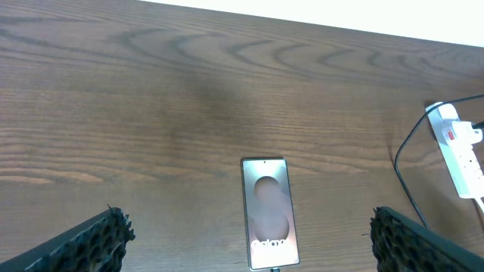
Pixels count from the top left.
Operator: Is the phone near column 268, row 215 located at the right of the gripper, in this picture? Reply YES or NO.
Robot: YES
Operator: How far must the jaws travel forward to reach the level of the phone near column 268, row 215, in cm? Reply in plain English.
Robot: Only counting the approach direction, the phone near column 268, row 215 is forward of the fingertip plane by 21 cm.
